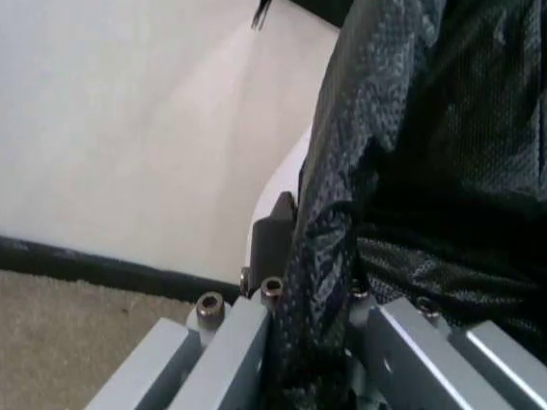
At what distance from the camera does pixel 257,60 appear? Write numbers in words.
Thirty-five centimetres.
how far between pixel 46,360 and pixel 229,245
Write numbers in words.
Twenty-eight centimetres.
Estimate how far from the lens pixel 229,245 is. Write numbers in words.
Fifty centimetres.
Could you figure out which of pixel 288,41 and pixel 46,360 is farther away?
Pixel 46,360.
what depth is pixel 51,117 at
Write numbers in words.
Thirty-six centimetres.
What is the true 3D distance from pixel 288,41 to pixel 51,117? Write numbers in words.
Twenty-eight centimetres.
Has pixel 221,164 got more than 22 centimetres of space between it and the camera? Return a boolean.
True
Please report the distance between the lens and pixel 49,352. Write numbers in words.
Forty-three centimetres.
